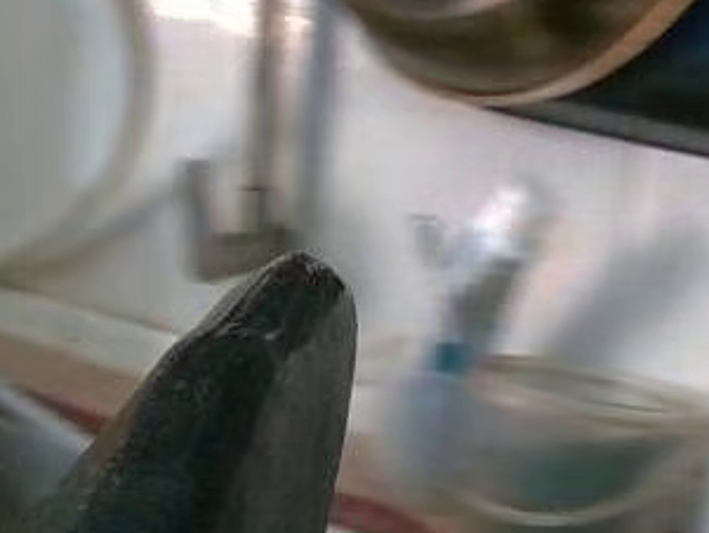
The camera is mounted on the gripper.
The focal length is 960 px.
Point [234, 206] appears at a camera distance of 0.562 metres.
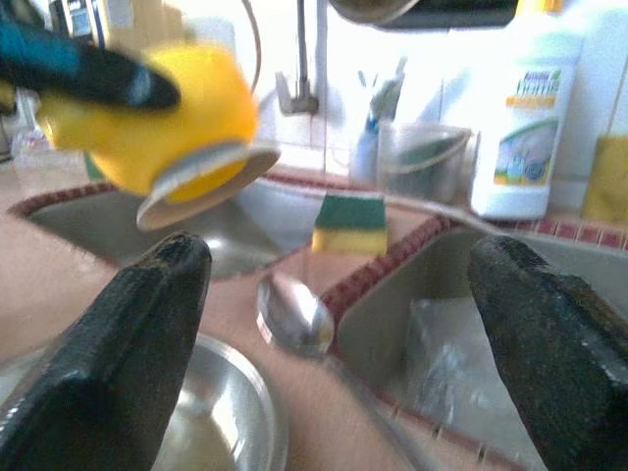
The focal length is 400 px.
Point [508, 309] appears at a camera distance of 0.082 metres.
